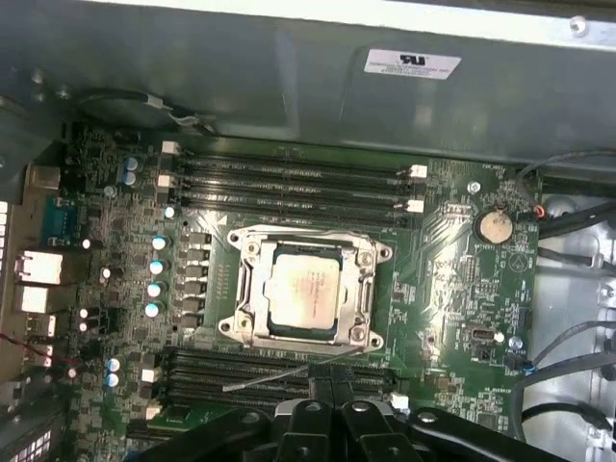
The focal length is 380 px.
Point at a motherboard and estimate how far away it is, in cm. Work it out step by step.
Location: (248, 259)
Edges: (76, 293), (527, 329)
Size in pixels = sqrt((527 - 76)^2 + (329 - 293)^2) = 452 px
Physical size ≈ 28.9 cm
Distance = focal length * physical size / size in pixels = 380 * 28.9 / 452 = 24.3 cm
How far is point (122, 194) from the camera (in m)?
0.24
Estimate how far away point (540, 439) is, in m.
0.25
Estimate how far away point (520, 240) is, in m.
0.24
